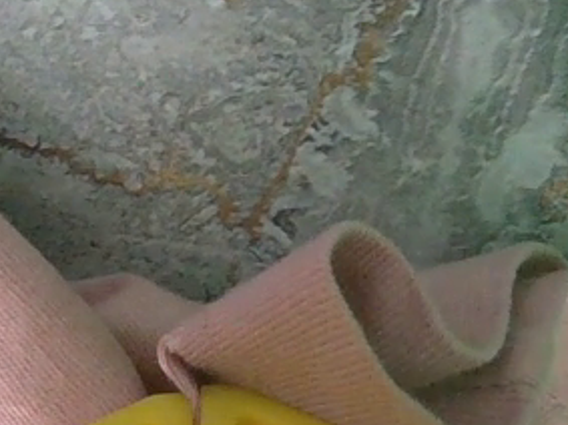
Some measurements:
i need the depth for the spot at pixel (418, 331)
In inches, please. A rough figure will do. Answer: It's roughly 4 in from the lens.
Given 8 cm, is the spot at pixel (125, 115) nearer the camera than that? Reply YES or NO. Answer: NO.
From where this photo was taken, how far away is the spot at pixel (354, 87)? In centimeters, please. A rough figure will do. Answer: 11 cm, roughly.
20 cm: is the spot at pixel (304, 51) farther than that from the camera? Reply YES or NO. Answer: NO.
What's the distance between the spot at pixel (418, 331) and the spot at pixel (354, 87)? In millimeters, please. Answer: Estimated: 33 mm.
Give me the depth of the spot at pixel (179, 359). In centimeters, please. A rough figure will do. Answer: Roughly 9 cm.
